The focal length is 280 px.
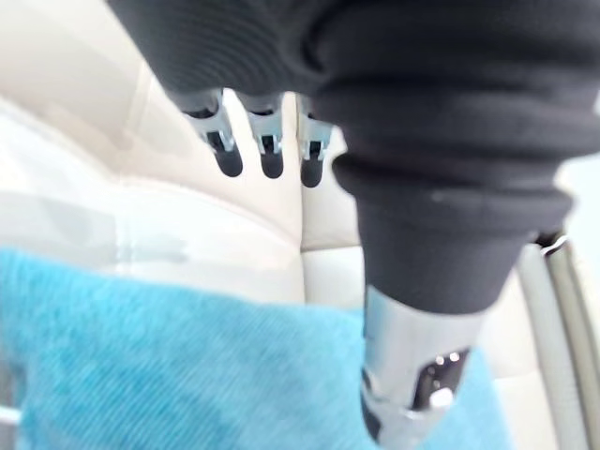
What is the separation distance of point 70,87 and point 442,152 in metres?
0.18

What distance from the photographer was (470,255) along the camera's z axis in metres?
0.05

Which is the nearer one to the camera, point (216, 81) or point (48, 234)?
point (216, 81)

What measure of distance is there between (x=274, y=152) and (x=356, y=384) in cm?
12.2

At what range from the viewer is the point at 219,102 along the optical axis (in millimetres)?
110

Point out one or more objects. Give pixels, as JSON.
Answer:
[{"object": "cushion", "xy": [188, 356]}]

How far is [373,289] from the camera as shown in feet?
0.22

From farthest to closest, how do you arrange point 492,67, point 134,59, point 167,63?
point 134,59
point 167,63
point 492,67

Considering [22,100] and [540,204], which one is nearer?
[540,204]

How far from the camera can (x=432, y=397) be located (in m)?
0.07

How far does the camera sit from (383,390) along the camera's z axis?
7.8 cm

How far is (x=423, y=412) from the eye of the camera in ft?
0.26

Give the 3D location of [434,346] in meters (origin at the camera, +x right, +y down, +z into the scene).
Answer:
(0.030, 0.026, 0.067)

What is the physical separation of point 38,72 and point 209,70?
0.410 ft

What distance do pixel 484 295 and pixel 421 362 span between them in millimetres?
23

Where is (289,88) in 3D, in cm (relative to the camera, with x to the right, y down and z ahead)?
(-0.4, -3.5, 6.8)

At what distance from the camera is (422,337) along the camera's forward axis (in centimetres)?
6.6

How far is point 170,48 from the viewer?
0.212ft
